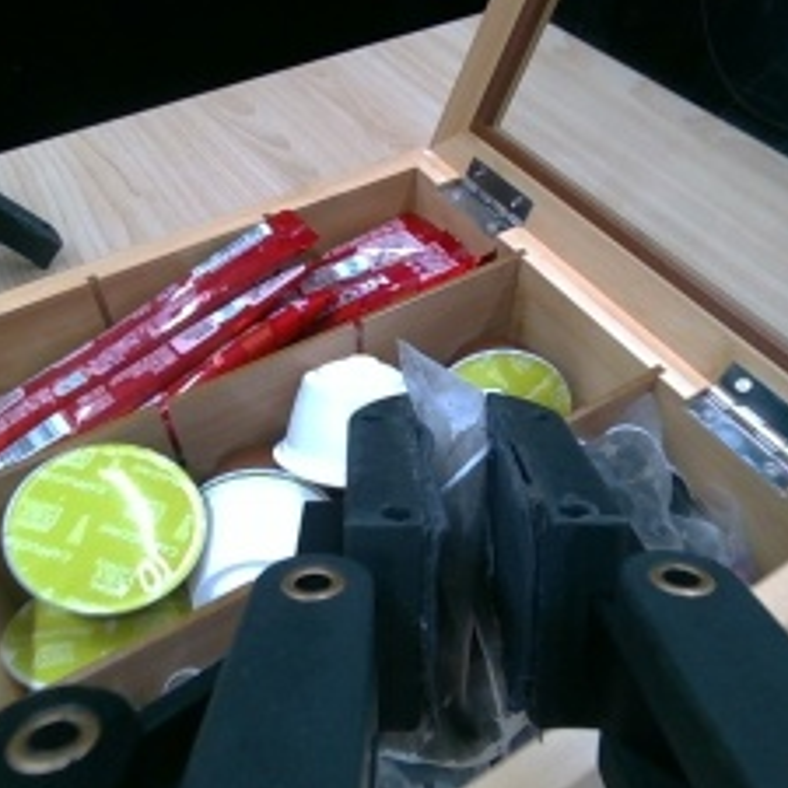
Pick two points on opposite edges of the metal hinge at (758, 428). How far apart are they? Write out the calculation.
True span: about 2.0 cm
Opposite edges: (739, 453), (781, 401)
Span in pixels = sqrt((781 - 739)^2 + (453 - 401)^2) = 67 px
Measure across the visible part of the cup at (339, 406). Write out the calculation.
True span: about 4.4 cm
Opposite edges: (296, 475), (371, 357)
Span in pixels = sqrt((371 - 296)^2 + (475 - 357)^2) = 140 px
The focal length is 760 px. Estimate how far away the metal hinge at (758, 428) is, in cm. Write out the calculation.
Distance = focal length * true span / span in pixels = 760 * 2.0 / 67 = 22.7 cm
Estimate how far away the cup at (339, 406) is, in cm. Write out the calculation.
Distance = focal length * true span / span in pixels = 760 * 4.4 / 140 = 23.9 cm
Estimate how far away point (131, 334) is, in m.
0.271
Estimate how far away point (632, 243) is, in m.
0.258
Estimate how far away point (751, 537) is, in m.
0.225
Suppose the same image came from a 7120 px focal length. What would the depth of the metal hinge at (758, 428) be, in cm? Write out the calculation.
Distance = focal length * true span / span in pixels = 7120 * 2.0 / 67 = 212.5 cm
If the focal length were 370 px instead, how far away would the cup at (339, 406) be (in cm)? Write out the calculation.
Distance = focal length * true span / span in pixels = 370 * 4.4 / 140 = 11.6 cm
